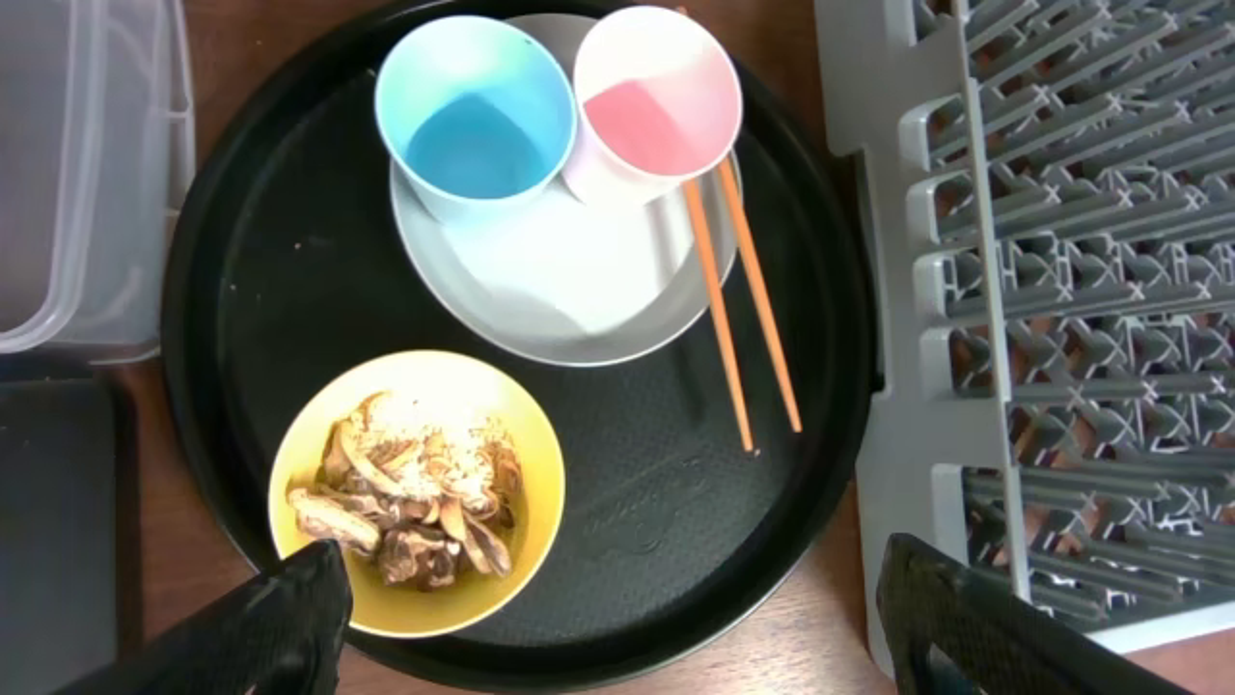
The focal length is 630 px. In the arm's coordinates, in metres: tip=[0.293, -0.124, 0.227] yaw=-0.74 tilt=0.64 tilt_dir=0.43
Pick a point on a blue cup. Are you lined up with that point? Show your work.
Blue cup: pixel (473, 99)
Going straight down, the gripper lands at: (490, 469)
Error right in the image ≈ -0.017 m
Error up in the image ≈ 0.166 m
Image right, in the arm's axes = (cos(yaw), sin(yaw)) = (cos(-0.74), sin(-0.74)) = (0.738, -0.674)
Image up, in the arm's axes = (-sin(yaw), cos(yaw)) = (0.674, 0.738)
Move = error right · image right + error up · image up = -0.017 · (0.738, -0.674) + 0.166 · (0.674, 0.738) = (0.099, 0.134) m
Target = tip + move = (0.293, -0.124) + (0.099, 0.134) = (0.392, 0.010) m
Distance to move = √(0.099² + 0.134²) = 0.167 m
Lined up (within 0.02 m)? 0.167 ≥ 0.02, so no
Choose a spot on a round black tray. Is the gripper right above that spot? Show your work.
Round black tray: pixel (298, 298)
Going straight down, the gripper lands at: (490, 469)
Error right in the image ≈ -0.094 m
Error up in the image ≈ 0.081 m
Image right, in the arm's axes = (cos(yaw), sin(yaw)) = (cos(-0.74), sin(-0.74)) = (0.738, -0.674)
Image up, in the arm's axes = (-sin(yaw), cos(yaw)) = (0.674, 0.738)
Move = error right · image right + error up · image up = -0.094 · (0.738, -0.674) + 0.081 · (0.674, 0.738) = (-0.015, 0.123) m
Target = tip + move = (0.293, -0.124) + (-0.015, 0.123) = (0.278, -0.001) m
Distance to move = √((-0.015)² + 0.123²) = 0.124 m
Lined up (within 0.02 m)? 0.124 ≥ 0.02, so no
